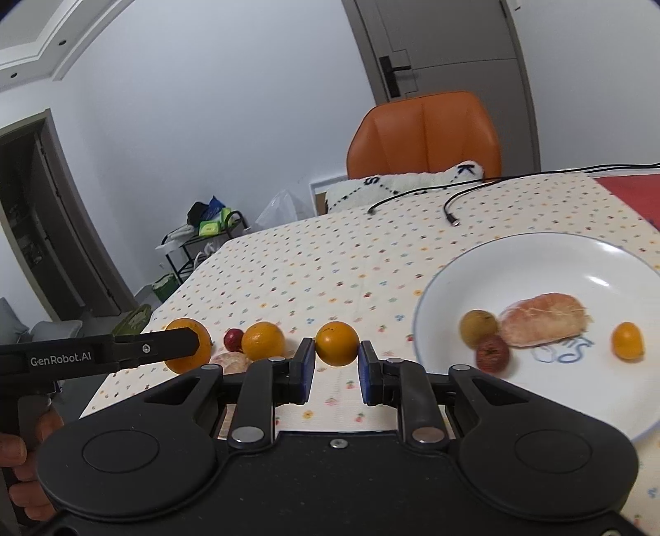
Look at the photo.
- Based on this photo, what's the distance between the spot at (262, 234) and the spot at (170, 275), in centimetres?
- 186 centimetres
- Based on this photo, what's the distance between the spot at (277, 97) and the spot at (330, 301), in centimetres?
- 162 centimetres
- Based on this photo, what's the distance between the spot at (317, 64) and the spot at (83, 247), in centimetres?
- 250 centimetres
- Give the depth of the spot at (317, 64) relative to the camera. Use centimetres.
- 140 centimetres
